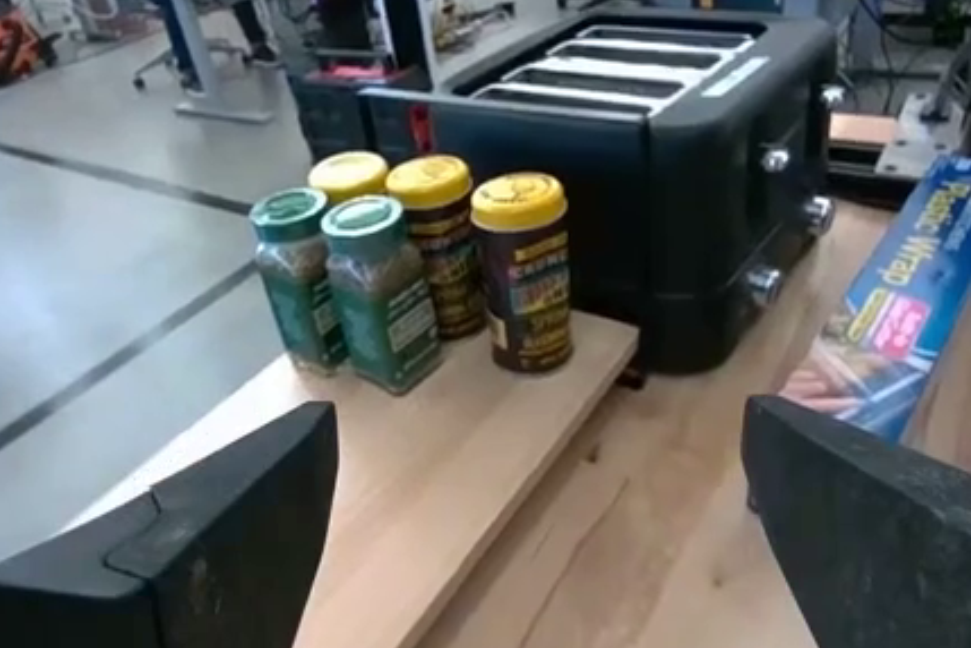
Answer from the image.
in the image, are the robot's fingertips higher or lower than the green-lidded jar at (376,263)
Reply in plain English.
The robot's fingertips are lower in the image.
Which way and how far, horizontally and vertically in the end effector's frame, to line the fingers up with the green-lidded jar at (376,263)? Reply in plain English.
It's 6 centimetres left and 6 centimetres down.
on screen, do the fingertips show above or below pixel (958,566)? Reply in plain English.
In the image, the fingertips are above pixel (958,566).
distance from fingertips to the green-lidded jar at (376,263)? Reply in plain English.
The gap is 29 centimetres.
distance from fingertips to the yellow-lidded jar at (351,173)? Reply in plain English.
The gap is 35 centimetres.
